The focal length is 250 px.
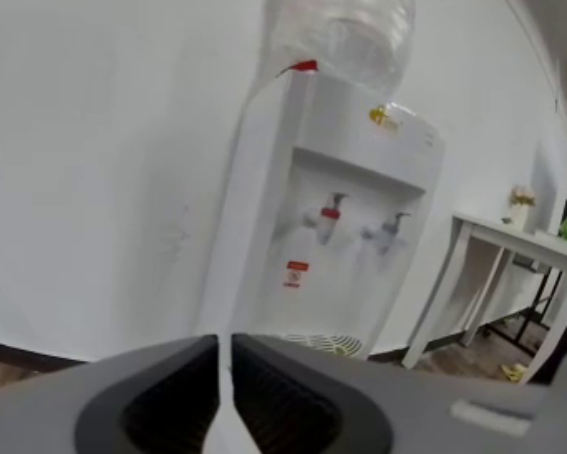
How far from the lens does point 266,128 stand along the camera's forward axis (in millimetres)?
323

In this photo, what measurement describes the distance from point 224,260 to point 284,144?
23.6 cm

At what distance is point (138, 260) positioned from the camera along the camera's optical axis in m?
0.493

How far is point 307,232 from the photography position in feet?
1.182

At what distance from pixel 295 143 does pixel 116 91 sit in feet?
1.271

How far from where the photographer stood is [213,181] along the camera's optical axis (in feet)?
1.705

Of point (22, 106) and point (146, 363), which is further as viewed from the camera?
point (22, 106)

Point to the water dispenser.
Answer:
(325,236)

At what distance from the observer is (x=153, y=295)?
530 millimetres

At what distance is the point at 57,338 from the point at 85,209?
0.376 metres

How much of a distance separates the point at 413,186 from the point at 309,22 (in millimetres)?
295

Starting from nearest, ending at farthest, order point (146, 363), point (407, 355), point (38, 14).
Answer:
point (146, 363)
point (38, 14)
point (407, 355)

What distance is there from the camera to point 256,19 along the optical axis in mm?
456

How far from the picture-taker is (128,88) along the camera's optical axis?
15.18 inches

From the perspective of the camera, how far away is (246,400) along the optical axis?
97mm

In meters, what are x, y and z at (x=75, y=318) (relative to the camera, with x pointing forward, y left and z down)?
(0.454, 0.496, 0.240)

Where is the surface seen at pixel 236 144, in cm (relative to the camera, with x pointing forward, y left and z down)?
(52.0, 9.9, -18.1)

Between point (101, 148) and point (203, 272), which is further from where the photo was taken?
point (203, 272)
